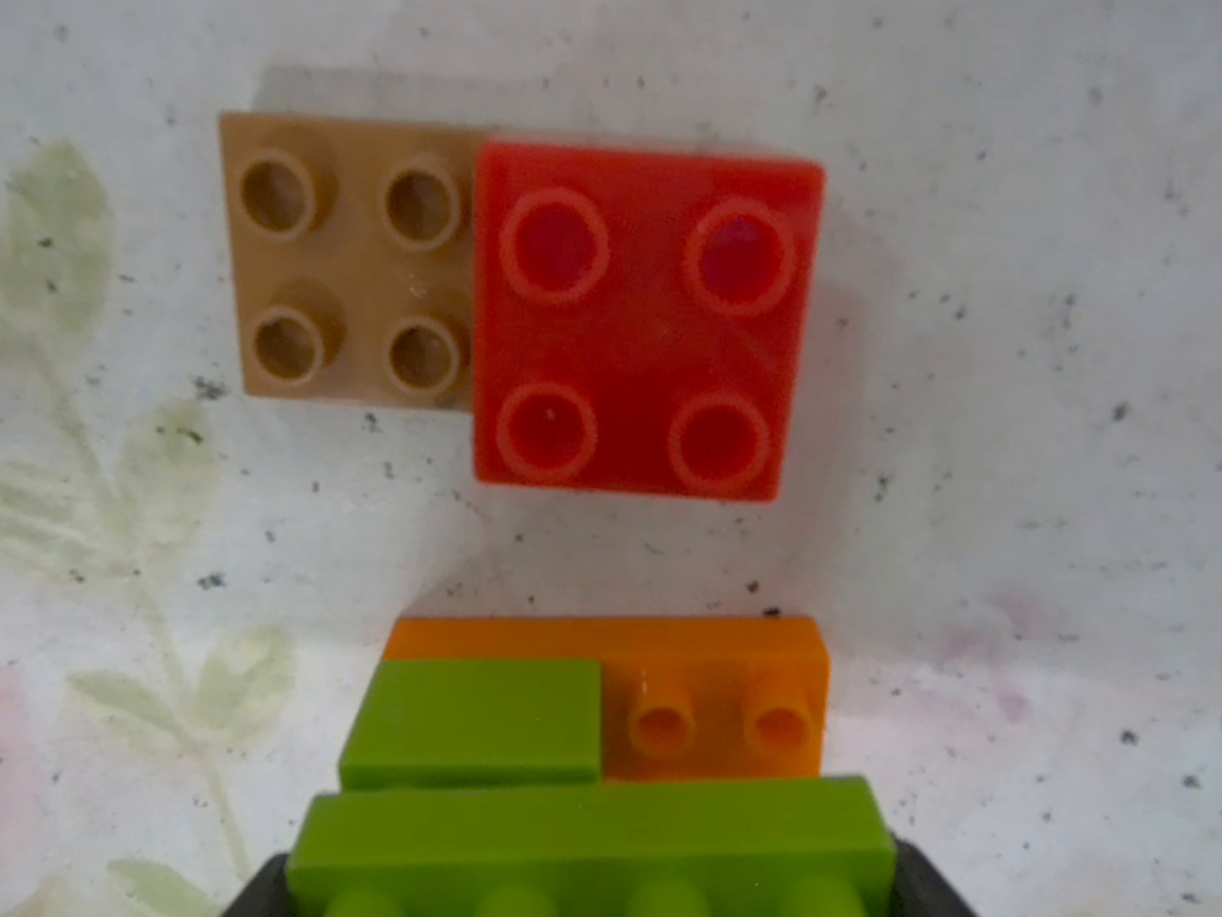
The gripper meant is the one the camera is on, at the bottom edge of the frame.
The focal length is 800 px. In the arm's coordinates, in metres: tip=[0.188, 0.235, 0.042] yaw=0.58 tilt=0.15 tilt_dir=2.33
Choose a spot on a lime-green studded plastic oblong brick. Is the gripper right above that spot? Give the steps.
Lime-green studded plastic oblong brick: pixel (588, 835)
Where the gripper would land: (587, 893)
Error right in the image ≈ 0.000 m
Error up in the image ≈ 0.013 m
Image right, in the arm's axes = (cos(yaw), sin(yaw)) = (cos(0.58), sin(0.58)) = (0.836, 0.548)
Image up, in the arm's axes = (-sin(yaw), cos(yaw)) = (-0.548, 0.836)
Move = error right × image right + error up × image up = 0.000 × (0.836, 0.548) + 0.013 × (-0.548, 0.836) = (-0.007, 0.011) m
Target = tip + move = (0.188, 0.235) + (-0.007, 0.011) = (0.181, 0.246) m
Distance to move = √((-0.007)² + 0.011²) = 0.013 m
Lined up (within 0.02 m)? 0.013 < 0.02, so yes
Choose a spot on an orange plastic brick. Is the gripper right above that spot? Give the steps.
Orange plastic brick: pixel (714, 715)
Where the gripper would land: (587, 893)
Error right in the image ≈ 0.018 m
Error up in the image ≈ 0.007 m
Image right, in the arm's axes = (cos(yaw), sin(yaw)) = (cos(0.58), sin(0.58)) = (0.836, 0.548)
Image up, in the arm's axes = (-sin(yaw), cos(yaw)) = (-0.548, 0.836)
Move = error right × image right + error up × image up = 0.018 × (0.836, 0.548) + 0.007 × (-0.548, 0.836) = (0.011, 0.016) m
Target = tip + move = (0.188, 0.235) + (0.011, 0.016) = (0.199, 0.251) m
Distance to move = √(0.011² + 0.016²) = 0.019 m
Lined up (within 0.02 m)? 0.019 < 0.02, so yes
